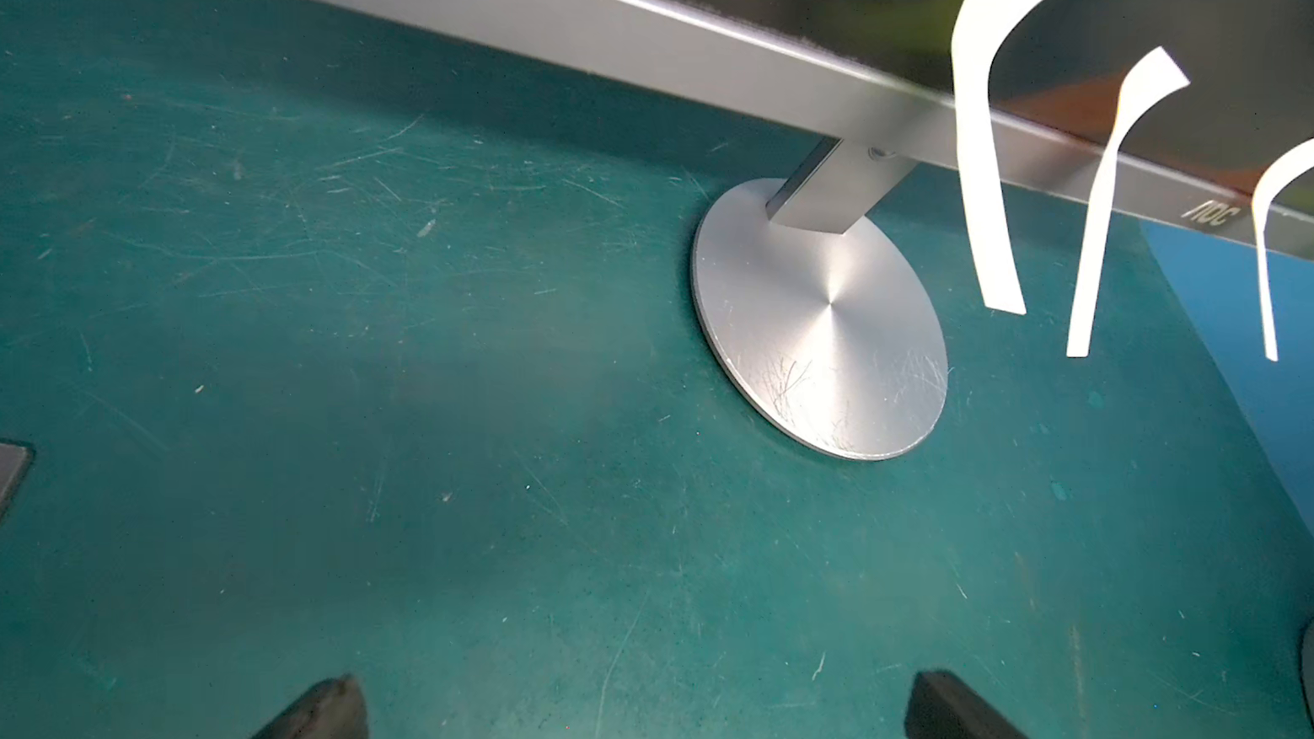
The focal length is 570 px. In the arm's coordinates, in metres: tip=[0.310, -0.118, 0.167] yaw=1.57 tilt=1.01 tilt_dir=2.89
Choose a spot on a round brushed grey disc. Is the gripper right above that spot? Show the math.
Round brushed grey disc: at (816, 313)
Spot straight below the gripper: (495, 675)
Offset right in the picture: about 0.174 m
Offset up in the picture: about 0.185 m
Picture right, in the arm's axes = (cos(yaw), sin(yaw)) = (cos(1.57), sin(1.57)) = (0.001, 1.000)
Picture up, in the arm's axes = (-sin(yaw), cos(yaw)) = (-1.000, 0.001)
Move = offset right * picture right + offset up * picture up = 0.174 * (0.001, 1.000) + 0.185 * (-1.000, 0.001) = (-0.185, 0.174) m
New position = tip + move = (0.310, -0.118) + (-0.185, 0.174) = (0.125, 0.056) m
Length of the move = sqrt((-0.185)^2 + 0.174^2) = 0.254 m
Lined up (within 0.02 m)? 0.254 >= 0.02, so no
